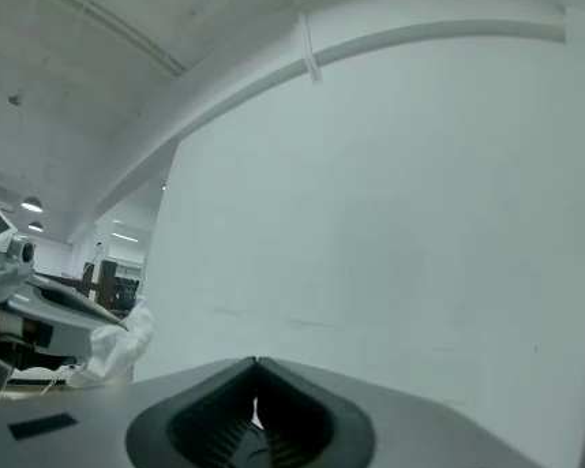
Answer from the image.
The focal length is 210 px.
the point at 175,395 observed depth (mm): 53
distance from the point at 368,105 to the point at 266,225 (mm): 546
farther target (the point at 308,81, the point at 212,360): point at 308,81
deeper object, the point at 368,105 vs the point at 71,265: point at 71,265
